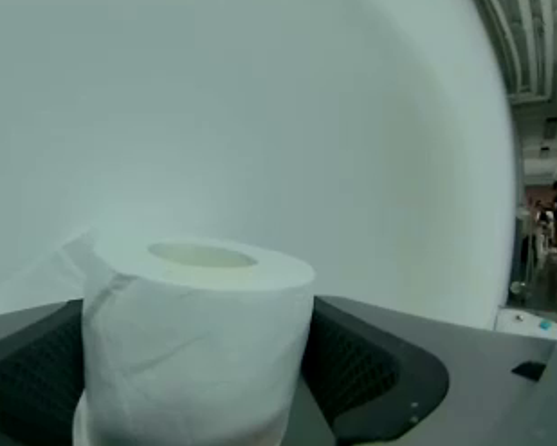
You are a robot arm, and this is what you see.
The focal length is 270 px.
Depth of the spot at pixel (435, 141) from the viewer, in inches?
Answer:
I'd say 15.6 in.
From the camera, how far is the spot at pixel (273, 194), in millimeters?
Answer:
It's 175 mm away.
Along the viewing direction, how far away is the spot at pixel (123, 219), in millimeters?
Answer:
111 mm from the camera.
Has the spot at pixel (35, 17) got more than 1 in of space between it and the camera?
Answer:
Yes
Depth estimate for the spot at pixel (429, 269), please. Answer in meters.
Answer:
0.407 m, roughly.
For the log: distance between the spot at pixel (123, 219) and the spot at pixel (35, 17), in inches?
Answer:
It comes to 4.2 in.
